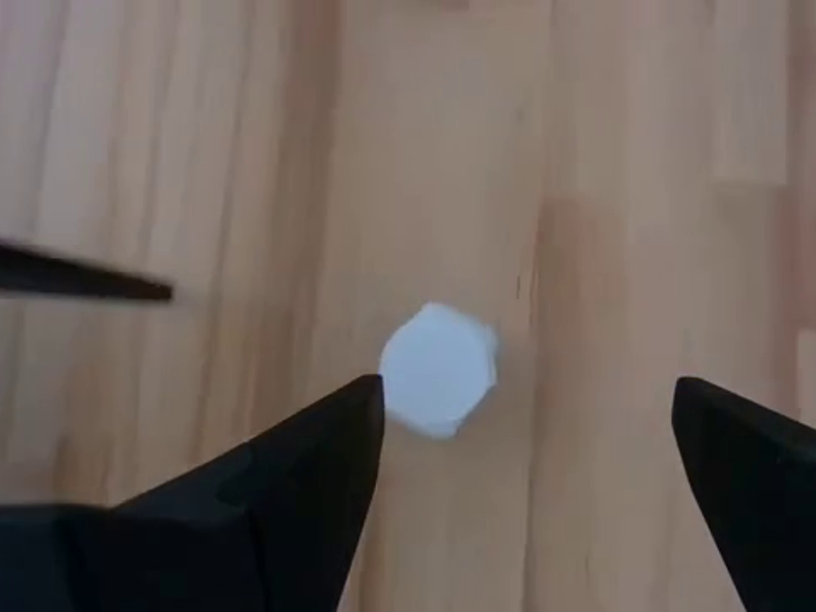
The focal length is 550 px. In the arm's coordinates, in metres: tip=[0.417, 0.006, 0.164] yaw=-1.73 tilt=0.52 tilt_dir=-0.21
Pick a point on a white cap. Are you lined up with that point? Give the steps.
White cap: pixel (439, 371)
Spot straight below the gripper: (502, 408)
Gap right in the picture ≈ -0.026 m
Gap up in the picture ≈ 0.013 m
Picture right, in the arm's axes = (cos(yaw), sin(yaw)) = (cos(-1.73), sin(-1.73)) = (-0.159, -0.987)
Picture up, in the arm's axes = (-sin(yaw), cos(yaw)) = (0.987, -0.159)
Move = gap right × picture right + gap up × picture up = -0.026 × (-0.159, -0.987) + 0.013 × (0.987, -0.159) = (0.017, 0.024) m
Target = tip + move = (0.417, 0.006) + (0.017, 0.024) = (0.434, 0.030) m
Length of the move = √(0.017² + 0.024²) = 0.029 m
Lined up (within 0.02 m)? 0.029 ≥ 0.02, so no
